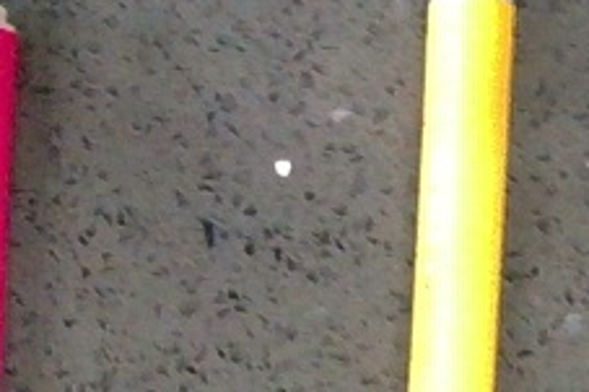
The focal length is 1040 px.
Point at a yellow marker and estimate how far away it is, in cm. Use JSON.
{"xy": [468, 32], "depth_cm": 18.7}
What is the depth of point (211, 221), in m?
0.20
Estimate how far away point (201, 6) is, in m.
0.20
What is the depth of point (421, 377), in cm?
18.5
